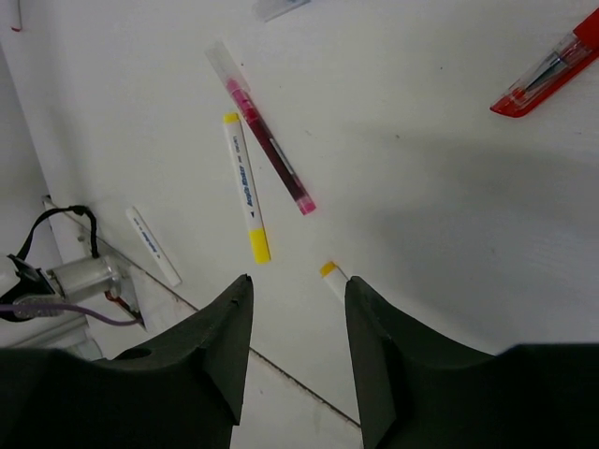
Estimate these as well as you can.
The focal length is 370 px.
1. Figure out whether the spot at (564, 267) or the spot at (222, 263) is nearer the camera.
the spot at (564, 267)
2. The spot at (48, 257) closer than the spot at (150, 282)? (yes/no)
no
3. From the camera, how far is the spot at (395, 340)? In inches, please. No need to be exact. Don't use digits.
three inches
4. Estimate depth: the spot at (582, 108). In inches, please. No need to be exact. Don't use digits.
six inches
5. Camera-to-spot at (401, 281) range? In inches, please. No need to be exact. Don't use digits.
nine inches
